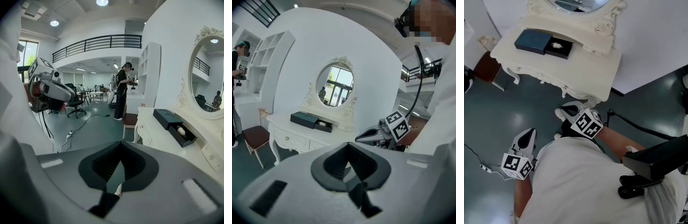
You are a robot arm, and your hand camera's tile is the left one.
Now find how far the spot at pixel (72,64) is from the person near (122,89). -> about 5.0m
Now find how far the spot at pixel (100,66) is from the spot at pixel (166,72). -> about 5.3m
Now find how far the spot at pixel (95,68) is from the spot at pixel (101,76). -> about 0.8m
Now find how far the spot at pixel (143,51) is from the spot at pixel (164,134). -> about 2.2m
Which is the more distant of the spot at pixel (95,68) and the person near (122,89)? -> the spot at pixel (95,68)
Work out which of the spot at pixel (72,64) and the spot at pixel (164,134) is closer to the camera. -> the spot at pixel (164,134)
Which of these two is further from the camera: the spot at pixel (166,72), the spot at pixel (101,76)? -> the spot at pixel (101,76)
